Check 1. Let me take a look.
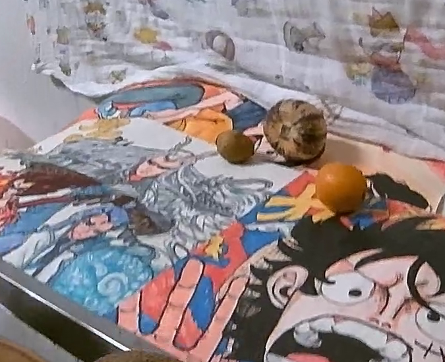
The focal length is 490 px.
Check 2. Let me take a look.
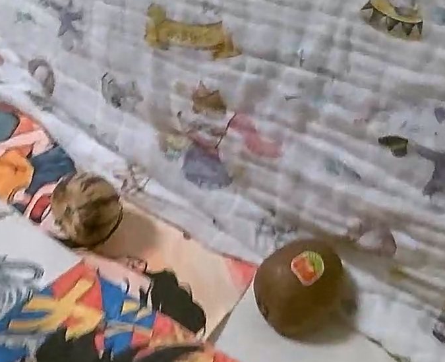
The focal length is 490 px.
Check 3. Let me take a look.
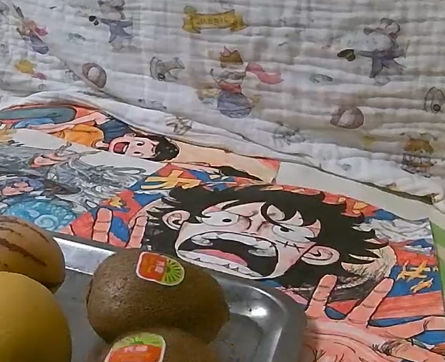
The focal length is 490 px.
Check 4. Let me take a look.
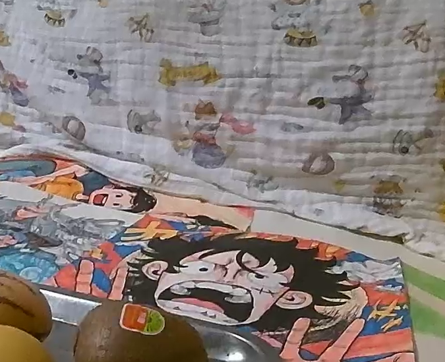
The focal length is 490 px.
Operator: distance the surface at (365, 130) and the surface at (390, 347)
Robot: 30 centimeters
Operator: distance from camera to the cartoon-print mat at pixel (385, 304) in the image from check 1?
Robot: 24 centimeters
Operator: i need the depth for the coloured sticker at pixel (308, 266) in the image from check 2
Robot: 31 centimeters
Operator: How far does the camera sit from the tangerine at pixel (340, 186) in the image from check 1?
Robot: 32 centimeters
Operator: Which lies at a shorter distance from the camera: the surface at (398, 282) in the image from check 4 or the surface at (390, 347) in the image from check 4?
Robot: the surface at (390, 347) in the image from check 4
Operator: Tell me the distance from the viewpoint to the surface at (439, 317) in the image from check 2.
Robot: 31 centimeters
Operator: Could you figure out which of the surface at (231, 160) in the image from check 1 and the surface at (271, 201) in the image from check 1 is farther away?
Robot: the surface at (231, 160) in the image from check 1
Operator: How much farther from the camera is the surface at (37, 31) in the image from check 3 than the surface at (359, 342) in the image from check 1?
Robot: 41 centimeters
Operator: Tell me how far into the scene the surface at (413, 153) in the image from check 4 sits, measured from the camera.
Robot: 52 centimeters
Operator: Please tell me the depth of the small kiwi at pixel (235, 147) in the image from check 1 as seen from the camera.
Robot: 40 centimeters
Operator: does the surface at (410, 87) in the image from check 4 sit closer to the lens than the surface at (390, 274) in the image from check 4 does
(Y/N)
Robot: N
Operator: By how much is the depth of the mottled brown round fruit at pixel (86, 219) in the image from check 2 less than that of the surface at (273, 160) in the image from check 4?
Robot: 23 centimeters
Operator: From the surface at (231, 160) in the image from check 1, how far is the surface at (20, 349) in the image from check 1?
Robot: 26 centimeters
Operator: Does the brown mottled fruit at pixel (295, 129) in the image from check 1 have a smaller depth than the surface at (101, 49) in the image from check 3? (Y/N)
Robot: Y
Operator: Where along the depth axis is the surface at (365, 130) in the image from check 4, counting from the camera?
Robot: 53 centimeters
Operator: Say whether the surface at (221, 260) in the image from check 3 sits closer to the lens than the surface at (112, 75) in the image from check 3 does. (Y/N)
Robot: Y
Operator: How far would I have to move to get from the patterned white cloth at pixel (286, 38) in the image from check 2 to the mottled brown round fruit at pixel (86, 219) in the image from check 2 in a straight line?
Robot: 18 centimeters
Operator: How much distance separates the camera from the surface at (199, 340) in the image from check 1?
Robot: 23 centimeters
